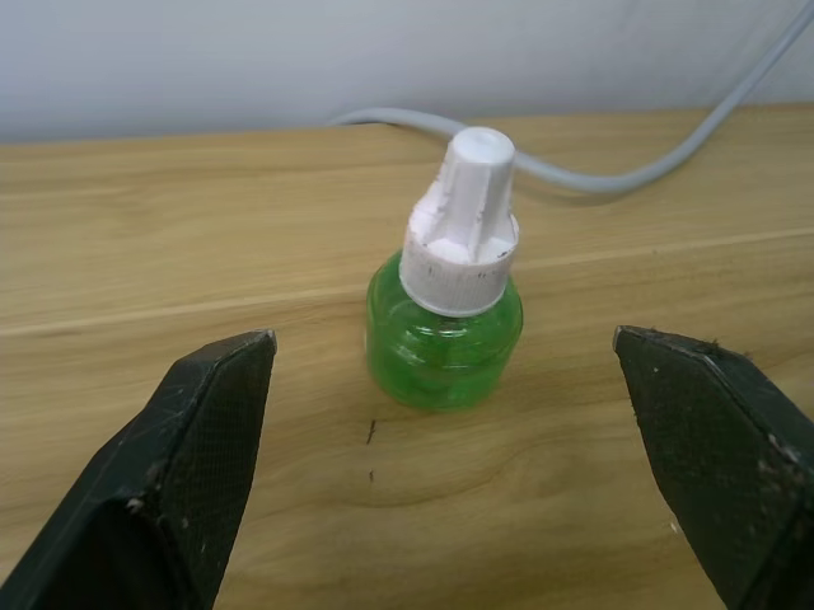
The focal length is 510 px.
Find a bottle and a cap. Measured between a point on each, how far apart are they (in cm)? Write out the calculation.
Bottle: at (445, 310), depth: about 11.2 cm
Cap: at (462, 229), depth: about 9.9 cm
Difference in the image plane: about 1.6 cm
Depth difference = 11.2 - 9.9 = 1.3 cm
Straight-line distance = sqrt(difference in the image plane^2 + depth difference^2) = sqrt(1.6^2 + 1.3^2) = 2.1 cm
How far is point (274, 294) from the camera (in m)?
0.164
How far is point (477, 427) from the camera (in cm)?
14.1
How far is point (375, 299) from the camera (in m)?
0.126
